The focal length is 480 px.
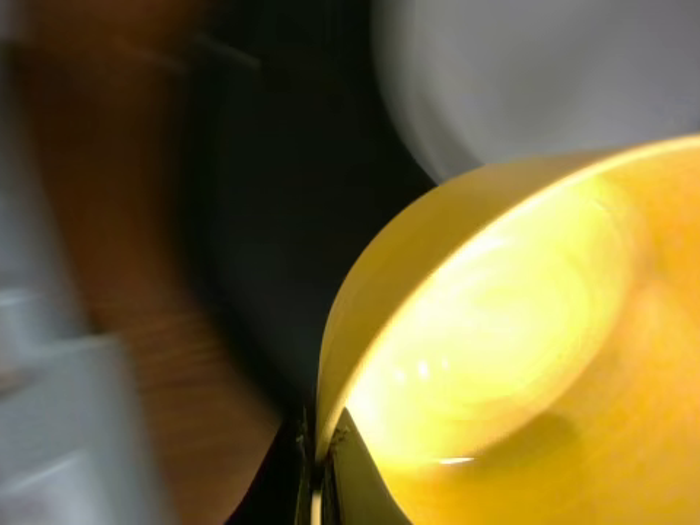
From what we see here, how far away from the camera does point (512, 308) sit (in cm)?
14.5

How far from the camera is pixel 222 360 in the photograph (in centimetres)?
23.6

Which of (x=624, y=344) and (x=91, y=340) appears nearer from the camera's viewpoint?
(x=624, y=344)

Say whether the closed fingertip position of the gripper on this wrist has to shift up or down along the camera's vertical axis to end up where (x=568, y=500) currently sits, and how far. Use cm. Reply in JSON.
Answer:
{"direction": "down", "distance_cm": 3.9}

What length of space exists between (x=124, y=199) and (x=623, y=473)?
0.226 meters

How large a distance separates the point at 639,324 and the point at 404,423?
3.11 inches

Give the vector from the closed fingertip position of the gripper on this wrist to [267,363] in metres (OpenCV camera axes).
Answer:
(-0.036, 0.018, 0.143)

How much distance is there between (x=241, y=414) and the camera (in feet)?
0.789

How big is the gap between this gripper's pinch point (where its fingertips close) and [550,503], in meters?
0.095

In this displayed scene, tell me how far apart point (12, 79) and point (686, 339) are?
283mm

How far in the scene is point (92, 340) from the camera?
225 mm

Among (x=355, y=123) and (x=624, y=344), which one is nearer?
(x=624, y=344)

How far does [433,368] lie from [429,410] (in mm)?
14

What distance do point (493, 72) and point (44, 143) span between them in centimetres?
21.5

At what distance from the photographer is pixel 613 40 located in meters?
0.232

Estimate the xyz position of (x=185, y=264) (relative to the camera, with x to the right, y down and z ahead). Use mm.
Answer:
(-80, 1, 227)

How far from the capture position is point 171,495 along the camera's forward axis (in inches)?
9.62

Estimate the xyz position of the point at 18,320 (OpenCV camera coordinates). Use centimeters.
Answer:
(-13.7, 2.4, 18.7)

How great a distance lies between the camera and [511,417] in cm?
15.6

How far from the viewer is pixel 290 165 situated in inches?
8.93

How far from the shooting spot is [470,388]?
0.494 feet

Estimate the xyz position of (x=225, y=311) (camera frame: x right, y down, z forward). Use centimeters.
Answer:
(-6.2, 2.4, 23.3)

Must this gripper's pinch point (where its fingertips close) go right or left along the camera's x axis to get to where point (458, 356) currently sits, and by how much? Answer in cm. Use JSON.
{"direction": "right", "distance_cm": 3.9}

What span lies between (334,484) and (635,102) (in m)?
0.249

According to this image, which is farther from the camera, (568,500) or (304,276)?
(304,276)
